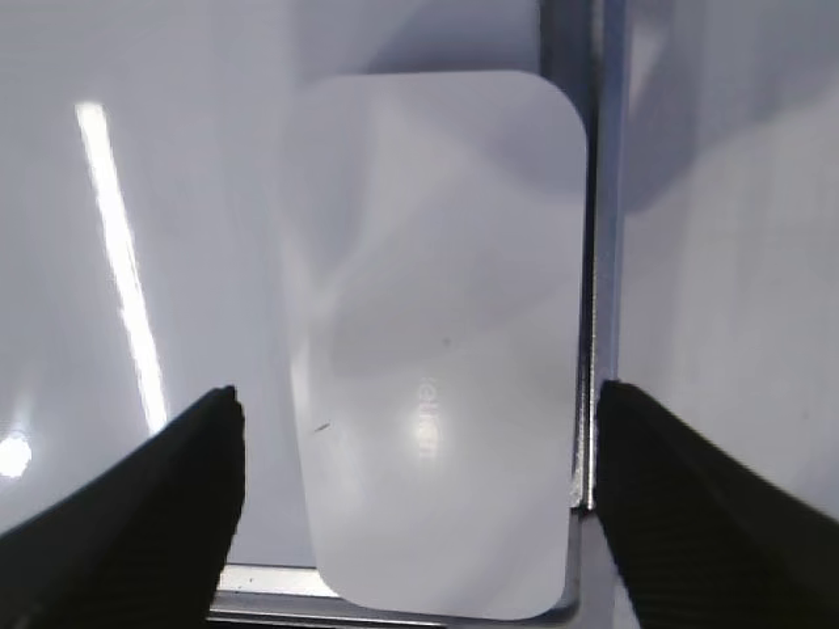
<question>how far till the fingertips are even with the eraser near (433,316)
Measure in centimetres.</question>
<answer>2.3 cm</answer>
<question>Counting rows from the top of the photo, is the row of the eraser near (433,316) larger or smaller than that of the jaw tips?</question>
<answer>smaller</answer>
